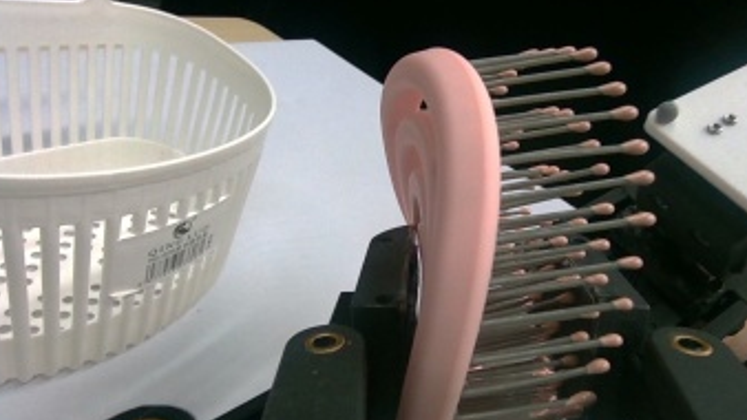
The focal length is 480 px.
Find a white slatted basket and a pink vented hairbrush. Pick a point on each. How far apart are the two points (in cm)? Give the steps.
White slatted basket: pixel (120, 109), depth ≈ 24.8 cm
Pink vented hairbrush: pixel (482, 186), depth ≈ 6.5 cm
Difference across the image ≈ 18.1 cm
Depth difference = 24.8 - 6.5 = 18.3 cm
Distance = √(difference across the image² + depth difference²) = √(18.1² + 18.3²) = 25.7 cm
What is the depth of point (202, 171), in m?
0.164
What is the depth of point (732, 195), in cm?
14.7
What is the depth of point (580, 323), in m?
0.082
